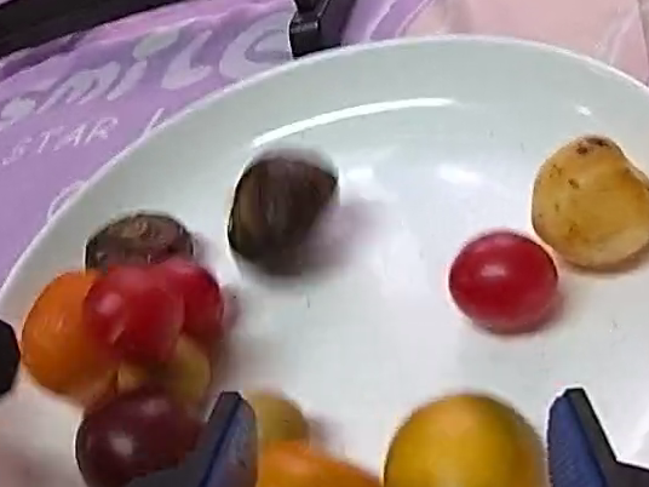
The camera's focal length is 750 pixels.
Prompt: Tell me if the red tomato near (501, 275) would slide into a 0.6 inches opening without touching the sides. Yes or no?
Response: No

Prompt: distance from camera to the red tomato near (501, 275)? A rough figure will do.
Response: 8 inches

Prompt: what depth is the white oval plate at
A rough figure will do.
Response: 11 inches

